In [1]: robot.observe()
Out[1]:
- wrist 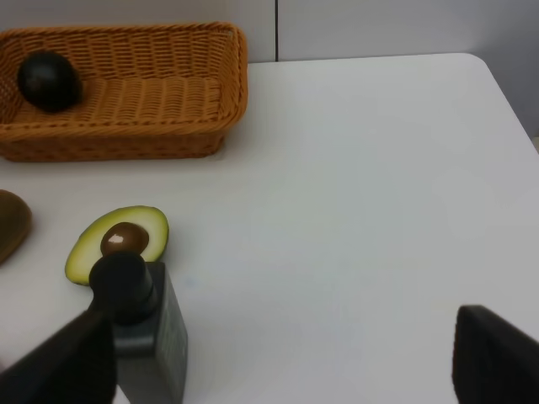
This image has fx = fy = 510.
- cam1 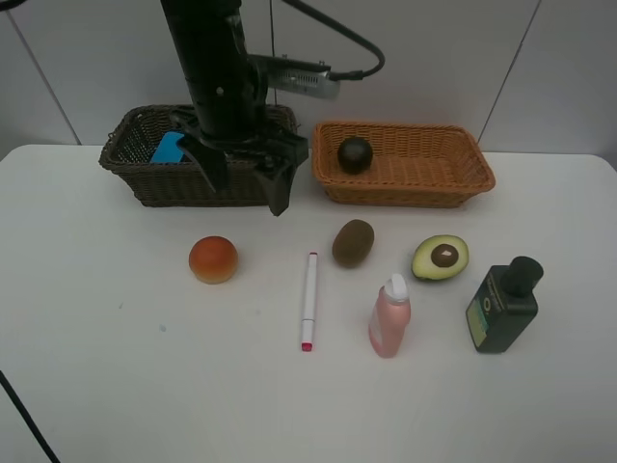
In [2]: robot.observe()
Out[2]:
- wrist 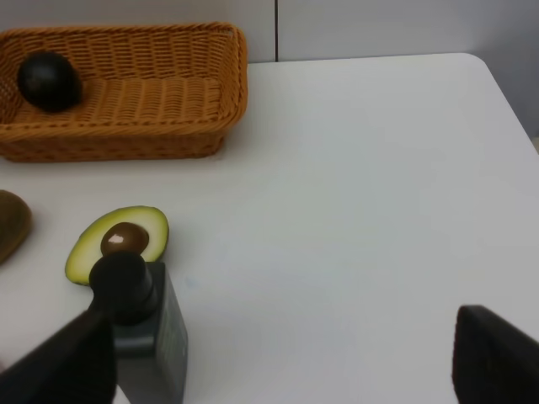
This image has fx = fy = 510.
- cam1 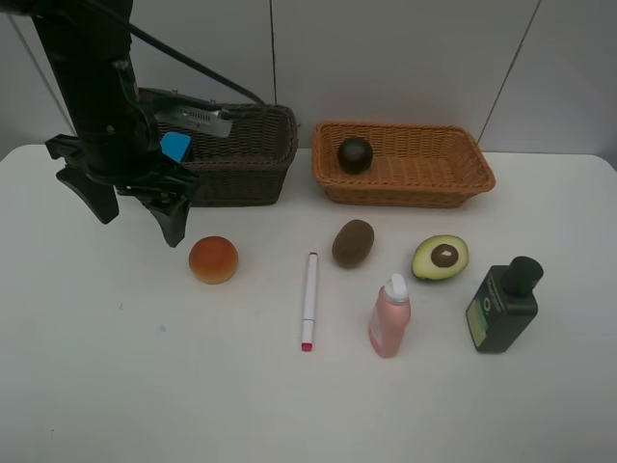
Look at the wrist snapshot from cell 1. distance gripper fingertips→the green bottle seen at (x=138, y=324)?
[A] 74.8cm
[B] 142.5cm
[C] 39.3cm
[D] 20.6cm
D
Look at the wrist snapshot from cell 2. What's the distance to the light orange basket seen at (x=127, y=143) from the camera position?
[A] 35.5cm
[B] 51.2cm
B
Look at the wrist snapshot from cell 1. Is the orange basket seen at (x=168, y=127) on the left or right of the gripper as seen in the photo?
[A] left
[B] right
A
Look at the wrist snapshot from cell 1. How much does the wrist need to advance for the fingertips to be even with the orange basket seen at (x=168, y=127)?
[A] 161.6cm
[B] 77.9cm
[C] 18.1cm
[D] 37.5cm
D
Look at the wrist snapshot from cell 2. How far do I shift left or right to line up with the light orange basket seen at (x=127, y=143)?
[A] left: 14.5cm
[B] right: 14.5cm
A
